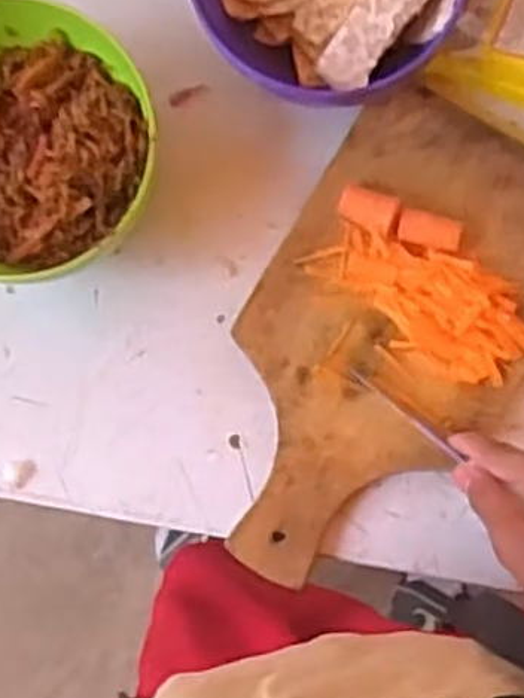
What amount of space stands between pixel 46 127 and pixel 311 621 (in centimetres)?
31.7

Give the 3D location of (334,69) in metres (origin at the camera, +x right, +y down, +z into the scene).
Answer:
(0.043, -0.156, 0.622)

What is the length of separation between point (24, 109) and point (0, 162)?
33 millimetres

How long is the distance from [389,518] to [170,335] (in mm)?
172

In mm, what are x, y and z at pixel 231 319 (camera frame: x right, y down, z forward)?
(-17, -17, 648)

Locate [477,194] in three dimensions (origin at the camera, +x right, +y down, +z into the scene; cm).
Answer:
(12.8, -9.1, 63.1)

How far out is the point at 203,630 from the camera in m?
0.62

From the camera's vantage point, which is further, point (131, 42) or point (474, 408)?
point (131, 42)

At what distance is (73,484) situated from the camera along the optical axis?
646mm

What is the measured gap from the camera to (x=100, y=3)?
68.6 centimetres

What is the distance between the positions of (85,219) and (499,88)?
249mm

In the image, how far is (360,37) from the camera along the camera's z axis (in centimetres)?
61.3

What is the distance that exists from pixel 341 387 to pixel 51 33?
0.25 m

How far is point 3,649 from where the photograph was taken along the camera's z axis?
140.5 centimetres

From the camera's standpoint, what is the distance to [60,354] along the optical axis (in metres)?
0.66

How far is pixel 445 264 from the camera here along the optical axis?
23.98 inches

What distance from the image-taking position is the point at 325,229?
0.64 m

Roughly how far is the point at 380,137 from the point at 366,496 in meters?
0.21

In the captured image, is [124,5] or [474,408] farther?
[124,5]

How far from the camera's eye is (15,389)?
25.95 inches
